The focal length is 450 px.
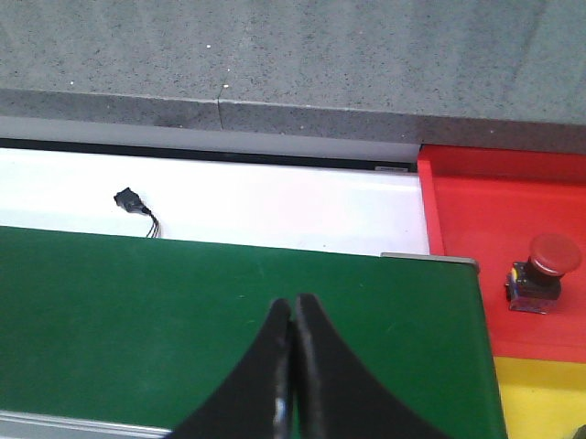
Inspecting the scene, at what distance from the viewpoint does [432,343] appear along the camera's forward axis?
320 mm

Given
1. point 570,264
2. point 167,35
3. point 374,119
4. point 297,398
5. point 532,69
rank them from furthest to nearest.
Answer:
1. point 167,35
2. point 532,69
3. point 374,119
4. point 570,264
5. point 297,398

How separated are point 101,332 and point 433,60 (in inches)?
17.19

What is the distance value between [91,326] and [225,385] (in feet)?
0.98

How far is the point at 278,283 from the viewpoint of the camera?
1.162 ft

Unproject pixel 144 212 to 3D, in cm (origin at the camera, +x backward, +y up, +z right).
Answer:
(-48.7, -0.3, -16.4)

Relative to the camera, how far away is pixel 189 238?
0.47m

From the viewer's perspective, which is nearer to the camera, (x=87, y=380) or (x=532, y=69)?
(x=87, y=380)

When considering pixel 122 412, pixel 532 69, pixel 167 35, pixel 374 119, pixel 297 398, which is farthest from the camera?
pixel 167 35

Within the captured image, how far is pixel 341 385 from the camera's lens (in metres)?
0.07

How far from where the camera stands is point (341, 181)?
521mm

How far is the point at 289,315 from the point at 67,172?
20.30 inches

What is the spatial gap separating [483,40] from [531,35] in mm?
62

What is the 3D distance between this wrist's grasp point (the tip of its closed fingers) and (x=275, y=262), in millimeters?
250

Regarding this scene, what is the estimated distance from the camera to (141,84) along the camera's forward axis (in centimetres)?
48.9

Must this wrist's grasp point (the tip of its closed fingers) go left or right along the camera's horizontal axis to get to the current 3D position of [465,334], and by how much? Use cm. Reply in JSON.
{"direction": "right", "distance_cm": 12.1}

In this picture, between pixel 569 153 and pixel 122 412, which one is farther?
pixel 569 153

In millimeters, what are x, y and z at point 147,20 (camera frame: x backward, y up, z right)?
(-585, 245, -191)

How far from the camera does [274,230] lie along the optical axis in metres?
0.47

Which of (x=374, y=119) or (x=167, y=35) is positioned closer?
(x=374, y=119)

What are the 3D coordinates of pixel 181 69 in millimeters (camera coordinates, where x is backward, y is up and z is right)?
(-507, 157, -128)

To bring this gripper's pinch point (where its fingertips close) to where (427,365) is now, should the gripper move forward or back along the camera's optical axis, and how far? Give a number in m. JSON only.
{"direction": "forward", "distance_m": 0.193}

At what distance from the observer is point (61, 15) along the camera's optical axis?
595mm

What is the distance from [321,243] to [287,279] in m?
0.11

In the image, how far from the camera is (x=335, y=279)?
1.163 feet

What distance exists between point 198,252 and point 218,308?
0.182 feet

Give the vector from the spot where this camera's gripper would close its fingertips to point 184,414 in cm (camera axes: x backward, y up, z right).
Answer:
(-17.6, -10.1, -7.3)
